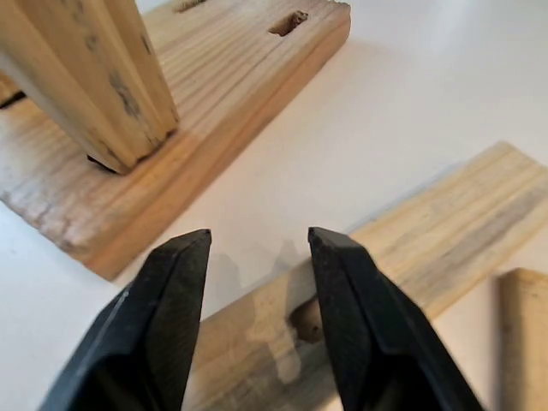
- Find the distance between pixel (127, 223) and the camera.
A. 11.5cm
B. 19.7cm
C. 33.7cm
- A. 11.5cm
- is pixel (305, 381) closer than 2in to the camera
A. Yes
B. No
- B. No
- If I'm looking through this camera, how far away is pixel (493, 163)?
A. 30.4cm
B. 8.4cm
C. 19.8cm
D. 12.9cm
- D. 12.9cm
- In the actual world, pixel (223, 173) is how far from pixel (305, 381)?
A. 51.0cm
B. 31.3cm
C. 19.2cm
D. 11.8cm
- D. 11.8cm
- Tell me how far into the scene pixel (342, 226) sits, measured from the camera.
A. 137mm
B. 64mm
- A. 137mm
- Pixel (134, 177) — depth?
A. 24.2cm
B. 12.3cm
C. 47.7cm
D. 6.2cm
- B. 12.3cm
